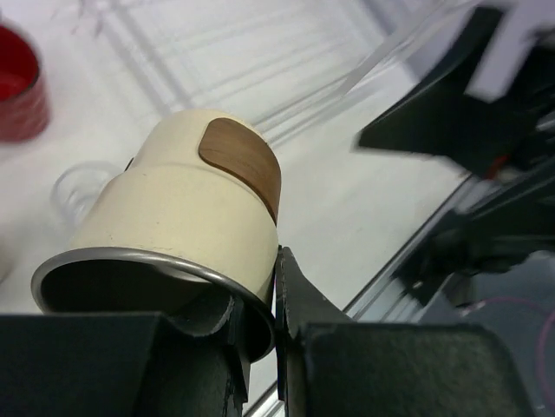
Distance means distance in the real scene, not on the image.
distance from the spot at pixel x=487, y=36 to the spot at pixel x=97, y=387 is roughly 26 centimeters
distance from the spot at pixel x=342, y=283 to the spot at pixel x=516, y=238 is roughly 34 centimeters
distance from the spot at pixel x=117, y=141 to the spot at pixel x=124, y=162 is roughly 3 centimeters
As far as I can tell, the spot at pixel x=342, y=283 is 49 centimeters from the camera.
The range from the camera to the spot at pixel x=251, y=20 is 57 centimeters.
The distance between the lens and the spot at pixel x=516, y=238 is 16 centimeters.
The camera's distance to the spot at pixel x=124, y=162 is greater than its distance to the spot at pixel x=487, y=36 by 20 centimeters.
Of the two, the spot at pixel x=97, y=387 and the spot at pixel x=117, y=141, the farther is the spot at pixel x=117, y=141.
